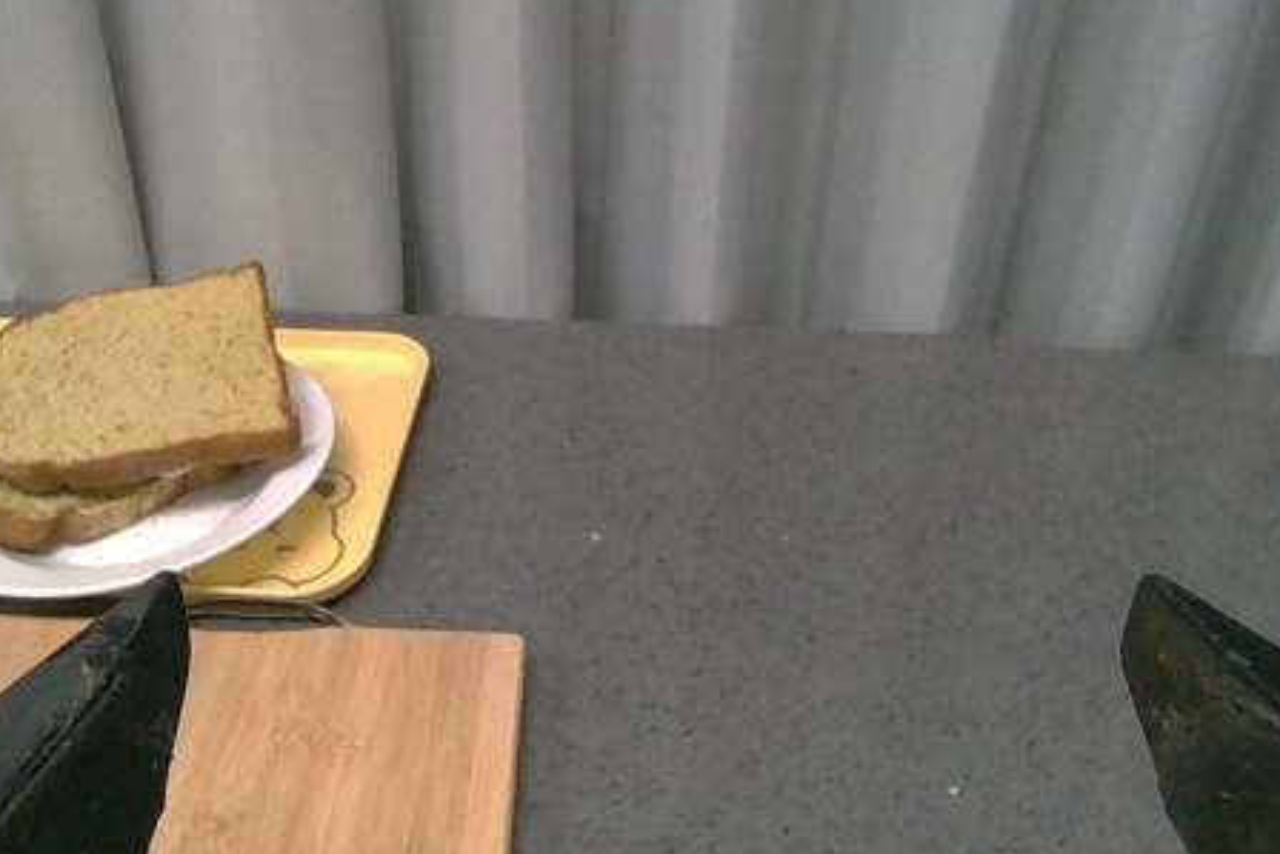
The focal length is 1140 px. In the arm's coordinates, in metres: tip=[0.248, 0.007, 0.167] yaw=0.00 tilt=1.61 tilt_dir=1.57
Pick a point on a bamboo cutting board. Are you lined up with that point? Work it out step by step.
Bamboo cutting board: at (330, 849)
Where the gripper would land if it went straight down: below the picture
Error right in the picture ≈ -0.085 m
Error up in the picture ≈ 0.179 m
Picture right, in the arm's axes = (cos(yaw), sin(yaw)) = (cos(0.00), sin(0.00)) = (1.000, 0.000)
Picture up, in the arm's axes = (-sin(yaw), cos(yaw)) = (0.000, 1.000)
Move = error right × picture right + error up × picture up = -0.085 × (1.000, 0.000) + 0.179 × (0.000, 1.000) = (-0.085, 0.179) m
Goal = tip + move = (0.248, 0.007) + (-0.085, 0.179) = (0.163, 0.186) m
Distance to move = √((-0.085)² + 0.179²) = 0.198 m
Lined up (within 0.02 m)? 0.198 ≥ 0.02, so no
